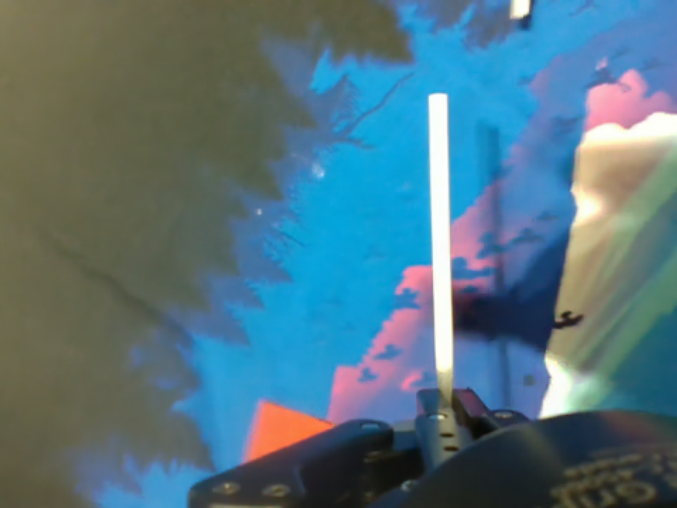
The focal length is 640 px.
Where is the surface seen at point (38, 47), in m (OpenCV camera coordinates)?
(-0.178, -0.123, 0.383)

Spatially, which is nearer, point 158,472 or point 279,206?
point 279,206

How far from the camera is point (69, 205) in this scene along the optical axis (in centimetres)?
39.7

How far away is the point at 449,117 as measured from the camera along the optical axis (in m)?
0.366

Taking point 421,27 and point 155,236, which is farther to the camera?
point 155,236

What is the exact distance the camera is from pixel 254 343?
0.400 m

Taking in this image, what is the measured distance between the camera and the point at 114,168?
1.281ft

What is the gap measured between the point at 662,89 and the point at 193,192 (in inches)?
10.78

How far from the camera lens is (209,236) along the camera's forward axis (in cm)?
39.2

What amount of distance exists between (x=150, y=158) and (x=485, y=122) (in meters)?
0.200

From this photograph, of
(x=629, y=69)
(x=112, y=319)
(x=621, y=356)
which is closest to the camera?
(x=629, y=69)

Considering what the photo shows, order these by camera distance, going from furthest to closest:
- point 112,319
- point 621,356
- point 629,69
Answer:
point 112,319
point 621,356
point 629,69

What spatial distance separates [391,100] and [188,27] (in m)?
0.126

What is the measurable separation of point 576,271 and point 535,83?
0.110 metres

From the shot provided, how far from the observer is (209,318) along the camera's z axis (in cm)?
40.0

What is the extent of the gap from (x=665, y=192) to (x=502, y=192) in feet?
0.293

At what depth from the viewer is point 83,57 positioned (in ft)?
1.251

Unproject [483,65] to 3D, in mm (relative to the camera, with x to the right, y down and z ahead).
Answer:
(81, -106, 360)

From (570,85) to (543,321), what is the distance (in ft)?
0.446

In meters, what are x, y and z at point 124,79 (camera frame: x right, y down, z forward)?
(-0.127, -0.103, 0.381)

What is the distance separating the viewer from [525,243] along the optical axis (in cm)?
37.3

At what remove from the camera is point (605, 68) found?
1.162ft
